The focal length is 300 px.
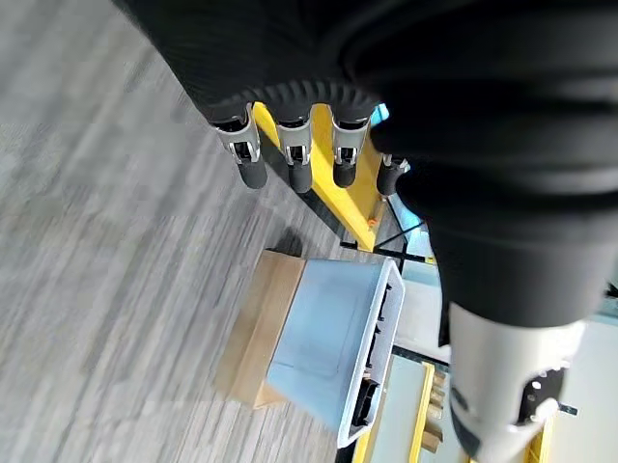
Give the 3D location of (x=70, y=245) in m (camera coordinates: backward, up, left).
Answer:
(-0.494, 0.005, 0.399)

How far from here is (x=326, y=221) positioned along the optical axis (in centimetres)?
117.9

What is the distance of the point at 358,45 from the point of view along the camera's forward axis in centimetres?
6.1

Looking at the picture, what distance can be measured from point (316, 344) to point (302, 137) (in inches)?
27.04

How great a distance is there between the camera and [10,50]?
0.381 m

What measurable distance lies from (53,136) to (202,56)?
1.723 feet

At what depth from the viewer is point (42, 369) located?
491 millimetres

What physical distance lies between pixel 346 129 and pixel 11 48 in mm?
517

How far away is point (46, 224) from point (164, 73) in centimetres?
32.8

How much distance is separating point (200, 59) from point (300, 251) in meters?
0.996

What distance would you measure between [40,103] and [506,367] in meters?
0.603

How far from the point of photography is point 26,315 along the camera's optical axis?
18.22 inches

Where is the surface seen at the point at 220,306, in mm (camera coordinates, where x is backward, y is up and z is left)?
(-805, -153, 253)

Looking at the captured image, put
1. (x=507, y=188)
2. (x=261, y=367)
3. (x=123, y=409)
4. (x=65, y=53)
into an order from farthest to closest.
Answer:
(x=261, y=367), (x=123, y=409), (x=65, y=53), (x=507, y=188)

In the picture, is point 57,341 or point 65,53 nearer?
point 65,53

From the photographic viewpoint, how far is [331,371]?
728mm

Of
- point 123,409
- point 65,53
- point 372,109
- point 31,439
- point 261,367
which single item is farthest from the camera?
point 261,367

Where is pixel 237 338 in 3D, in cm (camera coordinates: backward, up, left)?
(-84.8, -25.1, 22.1)

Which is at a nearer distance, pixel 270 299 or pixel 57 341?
pixel 57 341

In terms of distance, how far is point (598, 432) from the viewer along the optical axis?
151.4 cm

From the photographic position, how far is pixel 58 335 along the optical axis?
0.504m

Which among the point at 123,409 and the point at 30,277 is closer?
the point at 30,277

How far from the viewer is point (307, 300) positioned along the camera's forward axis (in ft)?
2.702
